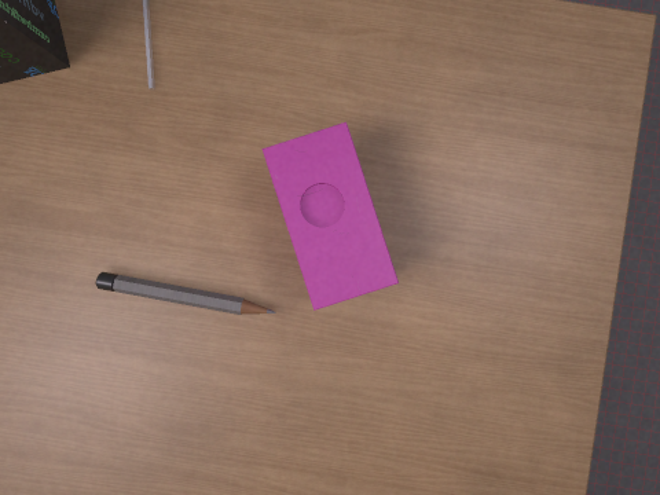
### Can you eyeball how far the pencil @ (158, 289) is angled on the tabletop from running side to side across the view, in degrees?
10°

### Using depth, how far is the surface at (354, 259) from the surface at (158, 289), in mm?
125 millimeters

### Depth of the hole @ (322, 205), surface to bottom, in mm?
3 millimeters

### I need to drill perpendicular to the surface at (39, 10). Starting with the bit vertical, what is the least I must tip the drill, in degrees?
90°

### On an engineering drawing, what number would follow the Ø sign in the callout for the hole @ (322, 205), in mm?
23 millimeters

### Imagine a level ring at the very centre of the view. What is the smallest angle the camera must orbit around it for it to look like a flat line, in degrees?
89°

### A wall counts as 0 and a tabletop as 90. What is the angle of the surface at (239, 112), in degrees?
90°

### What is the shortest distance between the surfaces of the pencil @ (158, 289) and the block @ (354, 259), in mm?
26 millimeters

